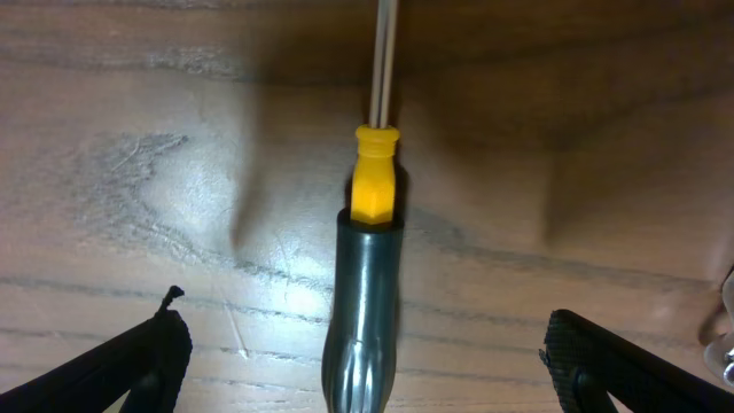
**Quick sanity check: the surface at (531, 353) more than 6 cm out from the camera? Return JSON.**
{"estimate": true}

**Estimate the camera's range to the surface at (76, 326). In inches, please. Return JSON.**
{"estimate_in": 5}

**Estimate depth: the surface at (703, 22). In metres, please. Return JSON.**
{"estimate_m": 0.09}

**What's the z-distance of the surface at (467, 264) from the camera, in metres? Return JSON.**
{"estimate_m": 0.12}

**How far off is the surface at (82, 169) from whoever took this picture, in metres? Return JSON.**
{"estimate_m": 0.10}

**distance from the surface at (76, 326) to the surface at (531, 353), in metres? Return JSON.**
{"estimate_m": 0.16}

